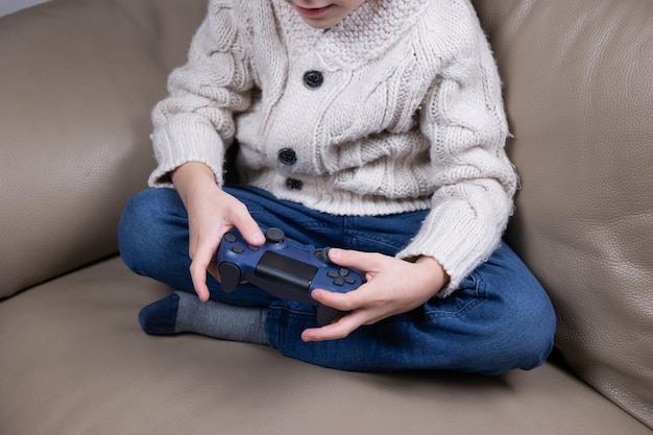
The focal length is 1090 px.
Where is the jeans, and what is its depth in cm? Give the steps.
Position in the image: (394, 342)
Edges: (119, 226), (551, 342)
Span in pixels = sqrt((551 - 119)**2 + (342 - 226)**2) = 447 px
Real span ~ 50.1 cm
Distance from the camera = focal length * real span / span in pixels = 1090 * 50.1 / 447 = 122.2 cm
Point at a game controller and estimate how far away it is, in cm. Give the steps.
Position in the image: (284, 269)
Edges: (218, 251), (356, 288)
Span in pixels = sqrt((356 - 218)**2 + (288 - 251)**2) = 143 px
Real span ~ 14.5 cm
Distance from the camera = focal length * real span / span in pixels = 1090 * 14.5 / 143 = 110.5 cm
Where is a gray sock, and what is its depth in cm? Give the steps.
Position in the image: (203, 318)
Edges: (141, 311), (264, 325)
Span in pixels = sqrt((264 - 141)**2 + (325 - 311)**2) = 124 px
Real span ~ 14.5 cm
Distance from the camera = focal length * real span / span in pixels = 1090 * 14.5 / 124 = 127.5 cm
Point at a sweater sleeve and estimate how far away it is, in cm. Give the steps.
Position in the image: (466, 166)
Edges: (452, 291), (479, 37)
Span in pixels = sqrt((479 - 452)**2 + (291 - 37)**2) = 255 px
Real span ~ 29.5 cm
Distance from the camera = focal length * real span / span in pixels = 1090 * 29.5 / 255 = 126.1 cm
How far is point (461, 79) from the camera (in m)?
1.254
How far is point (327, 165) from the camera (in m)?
1.308
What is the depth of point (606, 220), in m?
1.203
